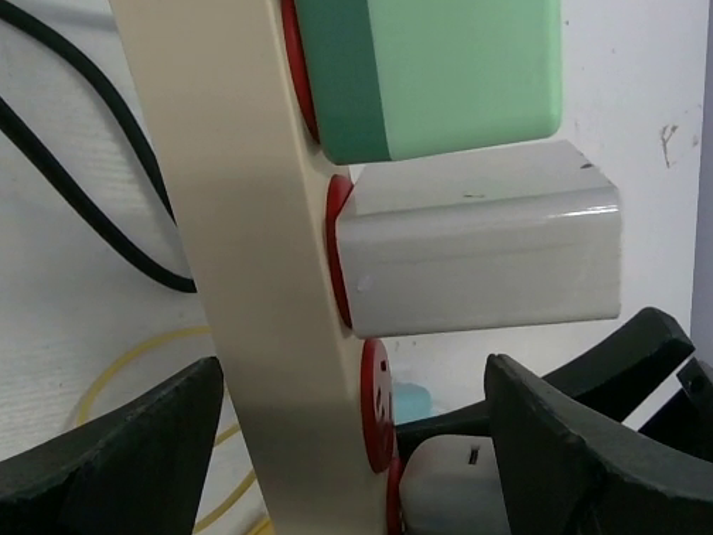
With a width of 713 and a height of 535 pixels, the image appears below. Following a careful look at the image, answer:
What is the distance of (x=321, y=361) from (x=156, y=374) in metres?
0.164

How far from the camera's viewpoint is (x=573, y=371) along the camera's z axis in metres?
0.181

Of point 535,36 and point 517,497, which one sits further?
point 517,497

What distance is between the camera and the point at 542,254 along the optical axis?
10.6cm

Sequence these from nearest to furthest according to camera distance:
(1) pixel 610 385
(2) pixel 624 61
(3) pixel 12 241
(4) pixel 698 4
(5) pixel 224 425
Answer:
1. (1) pixel 610 385
2. (3) pixel 12 241
3. (5) pixel 224 425
4. (2) pixel 624 61
5. (4) pixel 698 4

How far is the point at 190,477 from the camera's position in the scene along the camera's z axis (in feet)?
0.407

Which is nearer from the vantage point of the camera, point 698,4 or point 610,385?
point 610,385

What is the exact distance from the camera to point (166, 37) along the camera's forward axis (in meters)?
0.100

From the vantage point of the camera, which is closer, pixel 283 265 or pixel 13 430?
pixel 283 265

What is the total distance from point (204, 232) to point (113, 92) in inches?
6.19

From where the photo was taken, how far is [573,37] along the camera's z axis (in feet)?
1.449

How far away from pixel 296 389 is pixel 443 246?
0.152 feet

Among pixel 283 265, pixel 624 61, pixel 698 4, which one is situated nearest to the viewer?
pixel 283 265

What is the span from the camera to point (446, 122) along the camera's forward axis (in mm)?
99

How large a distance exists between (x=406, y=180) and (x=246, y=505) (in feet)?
0.751

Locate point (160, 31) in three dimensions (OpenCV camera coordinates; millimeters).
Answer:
(-35, -42, 99)

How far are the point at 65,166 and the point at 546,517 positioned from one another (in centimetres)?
22.0

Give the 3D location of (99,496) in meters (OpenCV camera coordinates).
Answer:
(-0.038, 0.034, 0.083)

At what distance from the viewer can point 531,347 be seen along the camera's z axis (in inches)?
17.14

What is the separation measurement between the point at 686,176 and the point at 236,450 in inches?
22.31

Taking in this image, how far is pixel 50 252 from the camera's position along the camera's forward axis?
0.751 feet

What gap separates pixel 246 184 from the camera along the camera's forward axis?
0.354ft

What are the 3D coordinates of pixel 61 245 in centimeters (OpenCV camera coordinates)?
(-12.1, -0.9, 23.1)
